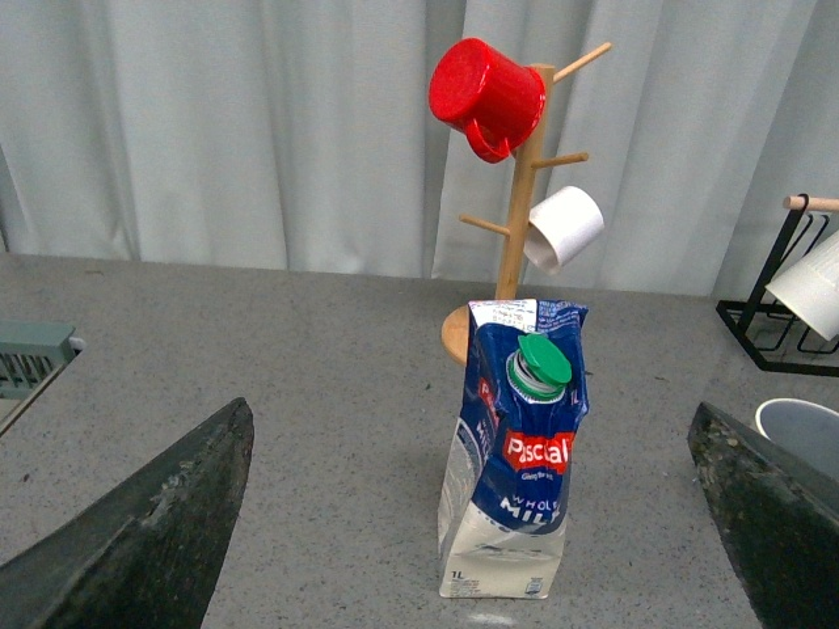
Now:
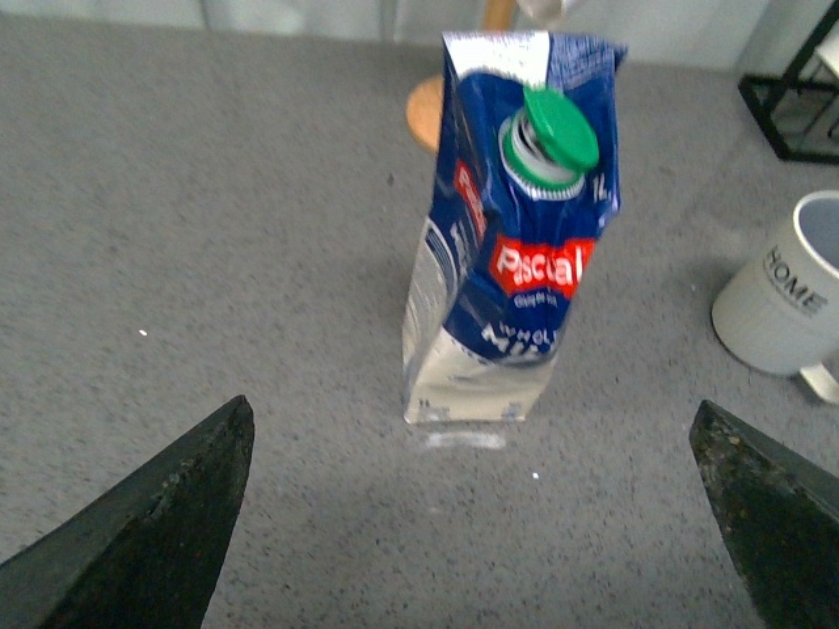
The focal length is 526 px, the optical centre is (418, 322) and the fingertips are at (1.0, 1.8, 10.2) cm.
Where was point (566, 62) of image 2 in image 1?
[549, 318]
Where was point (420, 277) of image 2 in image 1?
[453, 465]
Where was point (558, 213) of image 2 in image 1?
[548, 414]
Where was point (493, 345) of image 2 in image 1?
[509, 513]
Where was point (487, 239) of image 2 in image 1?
[499, 431]
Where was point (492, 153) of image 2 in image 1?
[501, 375]
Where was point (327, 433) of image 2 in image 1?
[371, 604]
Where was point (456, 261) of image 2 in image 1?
[481, 450]
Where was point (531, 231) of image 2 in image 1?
[530, 426]
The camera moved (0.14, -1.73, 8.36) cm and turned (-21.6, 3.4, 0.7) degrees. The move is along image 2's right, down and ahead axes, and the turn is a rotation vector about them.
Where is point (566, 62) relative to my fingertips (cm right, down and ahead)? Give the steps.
Match in image 1: (549, 318)
Lens distortion: small
With the camera's turn undone = (549, 318) rotated by (21.6, -3.4, -0.7) degrees = (524, 109)
Disparity in y = 109 - 62 = 47 px
Pixels from centre = 109 - 322 = -213 px
Depth = (focal length * move down - pixels from centre * move ahead) / disparity = (526 * (-1.73) - (-213) * 8.36) / 47 = (-909.98 - (-1780.68)) / 47 = 870.7 / 47 = 18.5 cm
Right of the camera: about 5.3 cm
Down from the camera: about -9.3 cm
From the fingertips = (right, down, depth) - fingertips = (5.3, -9.3, 18.5) - (1.0, 1.8, 10.2) = (4.3, -11.1, 8.3) cm
Would the fingertips close on that exact spot? no
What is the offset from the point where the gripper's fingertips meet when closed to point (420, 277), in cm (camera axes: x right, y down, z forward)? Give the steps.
Match in image 1: (453, 465)
Lens distortion: small
With the camera's turn undone = (453, 465) rotated by (21.6, -3.4, -0.7) degrees = (421, 263)
Disparity in y = 263 - 277 = -14 px
Pixels from centre = 263 - 322 = -59 px
Depth = (focal length * move down - pixels from centre * move ahead) / disparity = (526 * (-1.73) - (-59) * 8.36) / (-14) = (-909.98 - (-493.24)) / (-14) = -416.74 / (-14) = 29.8 cm
Right of the camera = (x - centre x) * depth / focal length = (420 - 418) * 29.8 / 526 = 0.1 cm
Down from the camera = (y - centre y) * depth / focal length = (277 - 322) * 29.8 / 526 = -2.5 cm
From the fingertips = (right, down, depth) - fingertips = (0.1, -2.5, 29.8) - (1.0, 1.8, 10.2) = (-0.9, -4.3, 19.6) cm
Would the fingertips close on that exact spot? no
